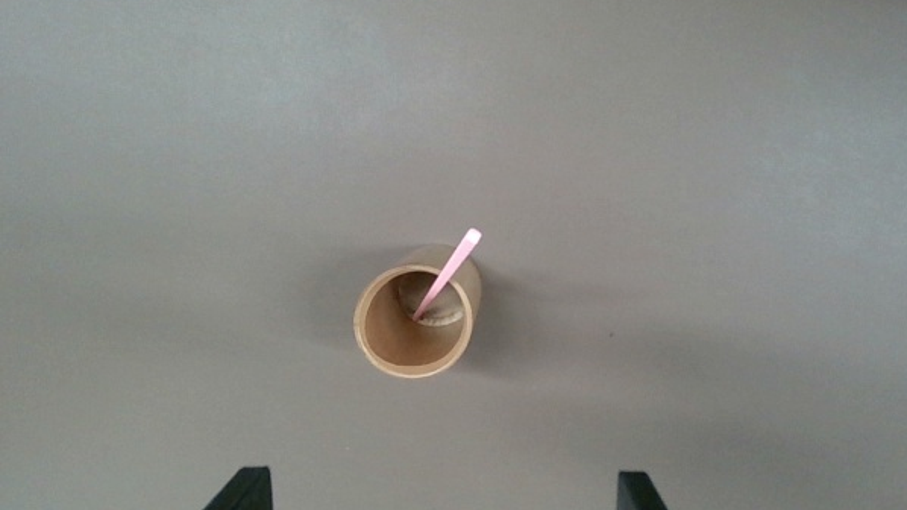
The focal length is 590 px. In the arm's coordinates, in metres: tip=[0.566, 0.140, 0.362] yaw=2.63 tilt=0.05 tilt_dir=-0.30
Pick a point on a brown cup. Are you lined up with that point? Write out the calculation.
Brown cup: at (405, 348)
Spot straight below the gripper: (494, 286)
Gap right in the image: about -0.066 m
Gap up in the image: about -0.034 m
Image right, in the arm's axes = (cos(yaw), sin(yaw)) = (cos(2.63), sin(2.63)) = (-0.872, 0.490)
Image up, in the arm's axes = (-sin(yaw), cos(yaw)) = (-0.490, -0.872)
Move = gap right * image right + gap up * image up = -0.066 * (-0.872, 0.490) + (-0.034) * (-0.490, -0.872) = (0.074, -0.003) m
New position = tip + move = (0.566, 0.140) + (0.074, -0.003) = (0.640, 0.137) m
Length of the move = sqrt(0.074^2 + (-0.003)^2) = 0.074 m
Lined up (within 0.02 m)? 0.074 >= 0.02, so no
